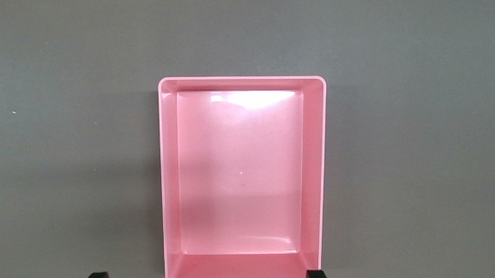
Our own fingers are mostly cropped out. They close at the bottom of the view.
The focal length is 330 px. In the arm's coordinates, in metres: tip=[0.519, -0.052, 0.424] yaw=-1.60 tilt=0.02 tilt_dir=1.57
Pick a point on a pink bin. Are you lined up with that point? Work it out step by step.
Pink bin: pixel (242, 137)
Where the gripper would land: (226, 161)
Gap right in the image ≈ 0.029 m
Gap up in the image ≈ 0.042 m
Image right, in the arm's axes = (cos(yaw), sin(yaw)) = (cos(-1.60), sin(-1.60)) = (-0.029, -1.000)
Image up, in the arm's axes = (-sin(yaw), cos(yaw)) = (1.000, -0.029)
Move = gap right × image right + gap up × image up = 0.029 × (-0.029, -1.000) + 0.042 × (1.000, -0.029) = (0.041, -0.030) m
Target = tip + move = (0.519, -0.052) + (0.041, -0.030) = (0.560, -0.082) m
Distance to move = √(0.041² + (-0.030)²) = 0.051 m
Lined up (within 0.02 m)? 0.051 ≥ 0.02, so no
